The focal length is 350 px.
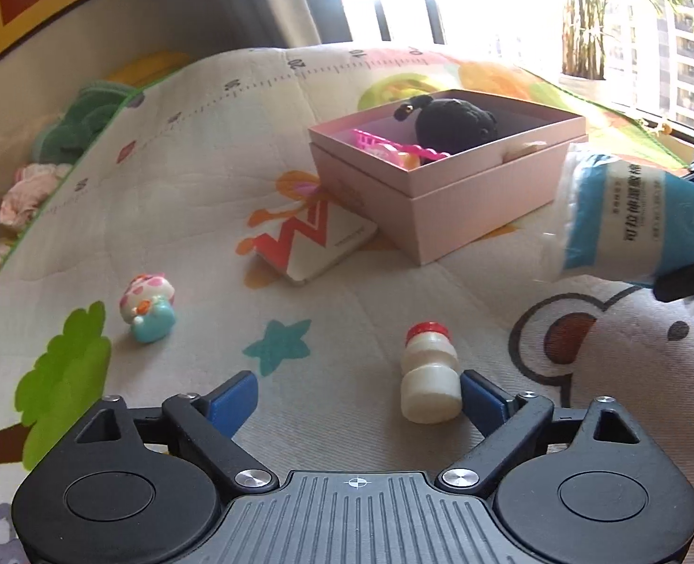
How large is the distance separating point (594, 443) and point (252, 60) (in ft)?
2.03

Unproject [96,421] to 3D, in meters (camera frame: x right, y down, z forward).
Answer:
(-0.067, 0.036, 0.071)

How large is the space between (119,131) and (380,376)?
2.112 ft

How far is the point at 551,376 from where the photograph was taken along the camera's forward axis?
145 millimetres

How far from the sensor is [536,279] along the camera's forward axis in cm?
19.6

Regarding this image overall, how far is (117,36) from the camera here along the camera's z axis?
763mm

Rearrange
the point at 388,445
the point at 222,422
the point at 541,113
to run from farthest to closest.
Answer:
the point at 541,113, the point at 388,445, the point at 222,422

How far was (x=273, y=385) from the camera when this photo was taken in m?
0.18

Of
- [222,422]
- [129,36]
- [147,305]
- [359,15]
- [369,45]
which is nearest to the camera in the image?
[222,422]

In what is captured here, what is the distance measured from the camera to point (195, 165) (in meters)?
0.38

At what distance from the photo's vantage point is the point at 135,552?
34 mm

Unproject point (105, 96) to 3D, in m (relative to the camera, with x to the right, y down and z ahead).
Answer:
(-0.656, -0.506, 0.688)

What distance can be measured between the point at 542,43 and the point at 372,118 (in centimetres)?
222.4

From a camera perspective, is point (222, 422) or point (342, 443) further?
point (342, 443)

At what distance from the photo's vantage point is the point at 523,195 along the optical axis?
23.6cm

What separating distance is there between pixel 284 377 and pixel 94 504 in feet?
0.48

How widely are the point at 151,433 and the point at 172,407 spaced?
0.40 inches

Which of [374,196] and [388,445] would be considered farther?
[374,196]

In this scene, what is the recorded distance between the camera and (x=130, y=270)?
1.082 ft

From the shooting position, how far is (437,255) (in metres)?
0.23

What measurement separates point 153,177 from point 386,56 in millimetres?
388

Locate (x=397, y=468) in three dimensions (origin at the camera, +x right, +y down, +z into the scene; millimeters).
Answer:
(21, 78, 132)

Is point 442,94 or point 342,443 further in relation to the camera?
point 442,94
